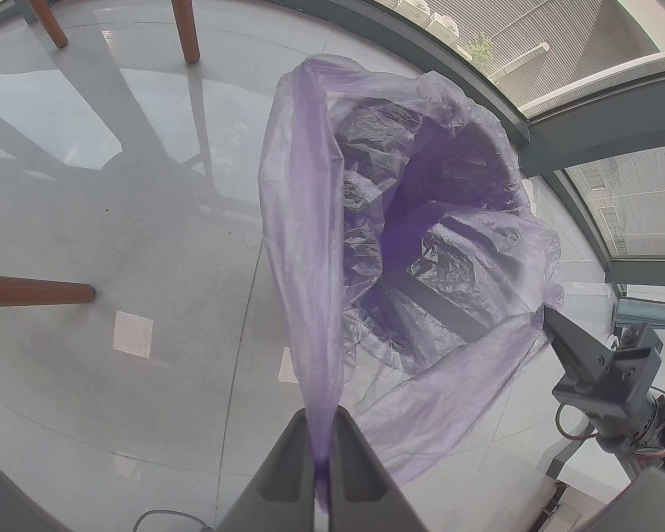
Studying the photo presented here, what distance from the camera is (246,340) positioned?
1.085 feet

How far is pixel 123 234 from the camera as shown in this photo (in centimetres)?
26.7

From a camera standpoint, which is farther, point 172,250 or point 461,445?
point 461,445

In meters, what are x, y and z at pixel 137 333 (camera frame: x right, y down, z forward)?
(-0.280, 0.094, 0.271)

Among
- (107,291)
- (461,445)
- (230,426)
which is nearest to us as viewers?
(107,291)

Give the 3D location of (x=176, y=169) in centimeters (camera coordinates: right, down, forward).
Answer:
(-22.6, -14.6, 29.7)

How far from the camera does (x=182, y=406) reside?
28.8 centimetres

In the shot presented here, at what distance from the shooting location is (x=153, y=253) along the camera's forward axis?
0.933 feet

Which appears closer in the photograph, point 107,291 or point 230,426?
point 107,291

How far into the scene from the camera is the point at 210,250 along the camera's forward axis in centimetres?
31.5

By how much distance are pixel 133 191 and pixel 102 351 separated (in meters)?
0.242

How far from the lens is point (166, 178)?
29.2 cm

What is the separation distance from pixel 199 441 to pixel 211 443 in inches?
0.84

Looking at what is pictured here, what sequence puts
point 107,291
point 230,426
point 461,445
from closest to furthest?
point 107,291 → point 230,426 → point 461,445

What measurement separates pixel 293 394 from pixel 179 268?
0.264 meters

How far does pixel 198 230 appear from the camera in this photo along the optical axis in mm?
309

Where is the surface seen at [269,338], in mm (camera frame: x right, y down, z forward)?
(-95, 109, 343)

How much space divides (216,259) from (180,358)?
0.513ft

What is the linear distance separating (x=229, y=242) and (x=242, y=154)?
13.8cm

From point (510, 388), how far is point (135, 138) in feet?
3.560

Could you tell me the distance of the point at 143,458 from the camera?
253mm

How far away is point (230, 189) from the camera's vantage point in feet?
1.070
